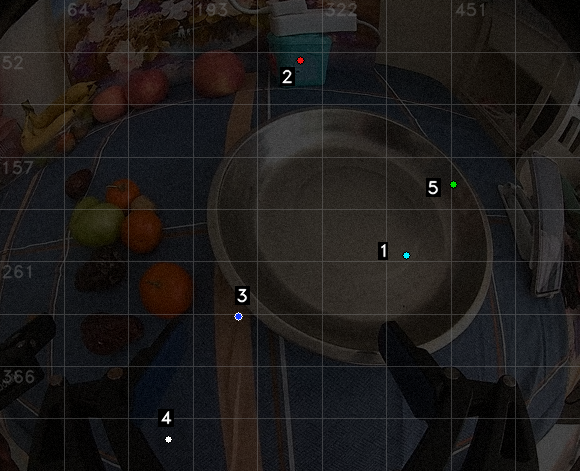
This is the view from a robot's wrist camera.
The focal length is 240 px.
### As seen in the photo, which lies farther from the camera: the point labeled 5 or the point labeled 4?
The point labeled 5

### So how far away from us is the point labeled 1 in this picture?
17.3 cm

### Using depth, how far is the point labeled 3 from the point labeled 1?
13.5 cm

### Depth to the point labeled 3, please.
14.9 cm

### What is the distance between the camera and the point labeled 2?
25.5 cm

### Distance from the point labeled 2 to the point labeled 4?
41.7 cm

